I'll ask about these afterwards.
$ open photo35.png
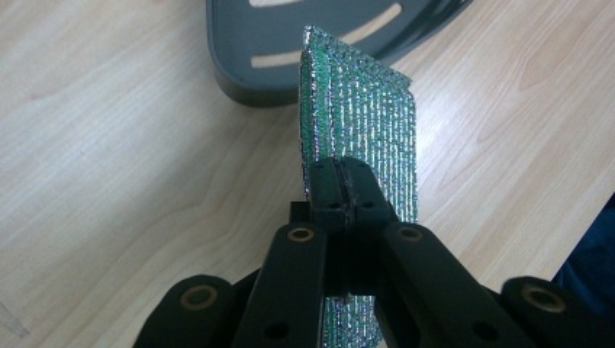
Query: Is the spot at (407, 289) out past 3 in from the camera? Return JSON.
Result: {"value": false}
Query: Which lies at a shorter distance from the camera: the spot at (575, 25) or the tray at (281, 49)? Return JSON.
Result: {"value": "tray at (281, 49)"}
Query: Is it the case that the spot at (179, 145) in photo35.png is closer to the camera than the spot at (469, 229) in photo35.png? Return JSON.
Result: {"value": true}
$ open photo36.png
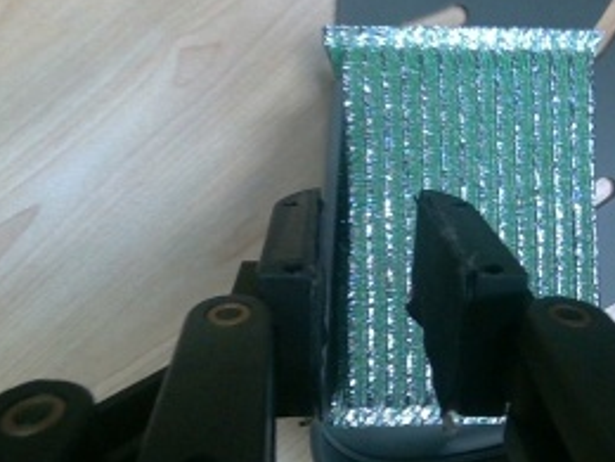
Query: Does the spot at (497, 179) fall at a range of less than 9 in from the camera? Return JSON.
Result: {"value": true}
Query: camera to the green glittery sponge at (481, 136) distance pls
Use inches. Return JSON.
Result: {"value_in": 5}
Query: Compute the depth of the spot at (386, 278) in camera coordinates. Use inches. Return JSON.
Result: {"value_in": 5}
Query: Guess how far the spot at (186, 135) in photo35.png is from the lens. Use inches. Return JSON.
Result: {"value_in": 8}
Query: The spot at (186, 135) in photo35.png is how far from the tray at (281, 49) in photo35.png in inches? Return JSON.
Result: {"value_in": 3}
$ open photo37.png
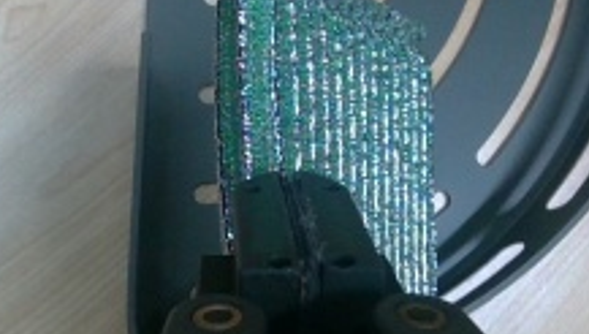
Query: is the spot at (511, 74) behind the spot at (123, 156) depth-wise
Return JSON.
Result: {"value": true}
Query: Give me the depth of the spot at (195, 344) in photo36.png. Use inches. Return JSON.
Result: {"value_in": 3}
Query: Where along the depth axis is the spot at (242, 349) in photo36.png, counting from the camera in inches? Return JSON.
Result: {"value_in": 3}
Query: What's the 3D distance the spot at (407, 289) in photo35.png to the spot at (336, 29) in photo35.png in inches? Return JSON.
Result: {"value_in": 8}
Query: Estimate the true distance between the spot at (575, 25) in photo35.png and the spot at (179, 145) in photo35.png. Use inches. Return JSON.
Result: {"value_in": 13}
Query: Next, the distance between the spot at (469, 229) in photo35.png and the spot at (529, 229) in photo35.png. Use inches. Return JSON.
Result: {"value_in": 2}
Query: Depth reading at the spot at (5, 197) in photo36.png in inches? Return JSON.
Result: {"value_in": 7}
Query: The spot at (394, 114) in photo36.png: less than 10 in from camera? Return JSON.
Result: {"value": true}
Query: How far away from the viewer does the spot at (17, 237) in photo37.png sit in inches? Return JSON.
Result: {"value_in": 8}
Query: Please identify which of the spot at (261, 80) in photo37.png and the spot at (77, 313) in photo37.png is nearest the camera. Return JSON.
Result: {"value": "spot at (261, 80) in photo37.png"}
